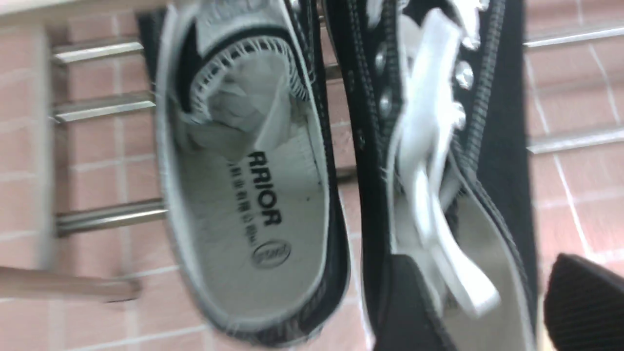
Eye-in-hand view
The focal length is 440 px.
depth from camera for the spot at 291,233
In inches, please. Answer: Approx. 7.6 inches.
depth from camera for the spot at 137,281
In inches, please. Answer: Approx. 11.5 inches.
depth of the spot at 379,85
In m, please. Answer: Approx. 0.153 metres.
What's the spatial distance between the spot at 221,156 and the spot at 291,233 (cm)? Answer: Approx. 4.7 centimetres.
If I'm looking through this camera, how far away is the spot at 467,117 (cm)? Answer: Approx. 15.2 centimetres.
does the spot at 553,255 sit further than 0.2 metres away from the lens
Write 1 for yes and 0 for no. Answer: 1
